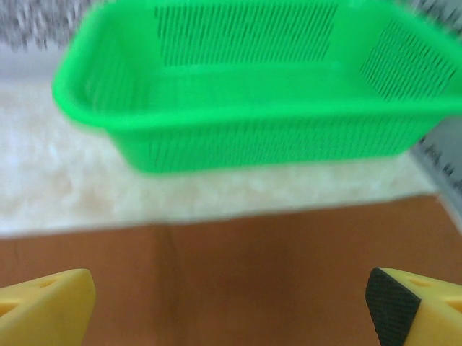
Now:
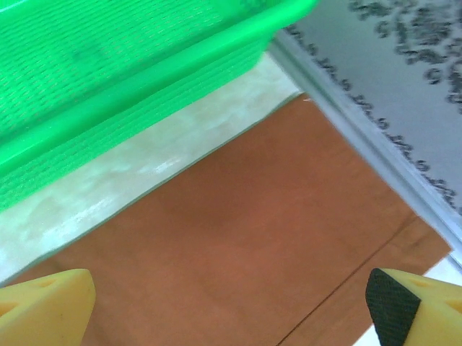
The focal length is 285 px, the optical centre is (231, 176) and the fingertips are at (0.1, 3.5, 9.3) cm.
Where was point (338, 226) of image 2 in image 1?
out of view
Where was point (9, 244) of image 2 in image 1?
[150, 200]
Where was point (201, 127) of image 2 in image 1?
[334, 183]
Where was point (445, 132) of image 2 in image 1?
out of view
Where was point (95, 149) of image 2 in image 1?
[240, 157]
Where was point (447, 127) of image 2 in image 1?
out of view
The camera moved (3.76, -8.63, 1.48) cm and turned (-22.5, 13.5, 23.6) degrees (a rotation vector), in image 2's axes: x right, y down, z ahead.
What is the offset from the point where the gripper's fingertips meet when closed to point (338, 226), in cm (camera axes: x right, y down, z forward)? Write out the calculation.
In image 1: out of view, so can't triangulate
Depth by eye: about 23.5 cm
Right of the camera = (x - centre x) * depth / focal length = (338 - 231) * 23.5 / 285 = 8.8 cm
Down from the camera = (y - centre y) * depth / focal length = (226 - 176) * 23.5 / 285 = 4.1 cm
Offset = (right, down, depth) - fingertips = (8.8, 4.1, 23.5) - (0.1, 3.5, 9.3) = (8.7, 0.6, 14.2) cm
Between the fingers? no
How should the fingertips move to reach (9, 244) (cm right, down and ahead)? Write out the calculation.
In image 1: (150, 200)
Lens distortion: small
With the camera's turn undone = (150, 200) rotated by (22.5, -13.5, -23.6) degrees = (64, 135)
Shift in y = 135 - 244 = -109 px
Pixels from centre = 135 - 176 = -41 px
Depth = (focal length * move down - pixels from centre * move ahead) / shift = (285 * (-8.63) - (-41) * 1.48) / (-109) = (-2459.55 - (-60.68)) / (-109) = -2398.87 / (-109) = 22.0 cm
Right of the camera: about -17.3 cm
Down from the camera: about 5.4 cm
Offset = (right, down, depth) - fingertips = (-17.3, 5.4, 22.0) - (0.1, 3.5, 9.3) = (-17.4, 1.9, 12.7) cm
Between the fingers? no
